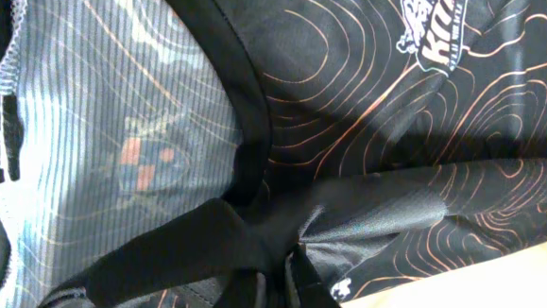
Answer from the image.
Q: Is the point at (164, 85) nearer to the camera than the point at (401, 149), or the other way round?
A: The point at (164, 85)
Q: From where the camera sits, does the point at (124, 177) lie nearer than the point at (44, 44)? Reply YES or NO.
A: NO
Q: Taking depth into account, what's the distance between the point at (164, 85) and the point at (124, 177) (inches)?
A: 1.6 in
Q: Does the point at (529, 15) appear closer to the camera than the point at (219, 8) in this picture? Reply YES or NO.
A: NO
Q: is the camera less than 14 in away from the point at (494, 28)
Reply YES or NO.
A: YES
